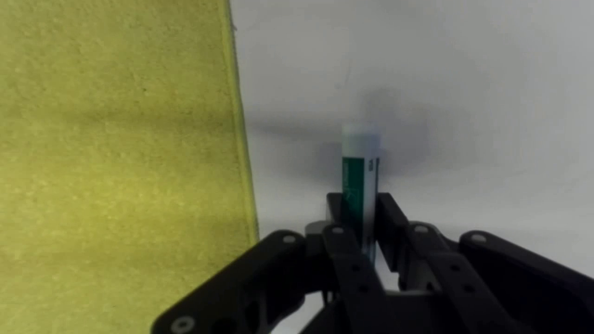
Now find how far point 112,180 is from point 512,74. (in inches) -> 10.1 inches.
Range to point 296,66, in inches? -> 8.1 inches.
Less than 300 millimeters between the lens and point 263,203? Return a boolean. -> True
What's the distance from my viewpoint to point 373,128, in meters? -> 0.157 meters.
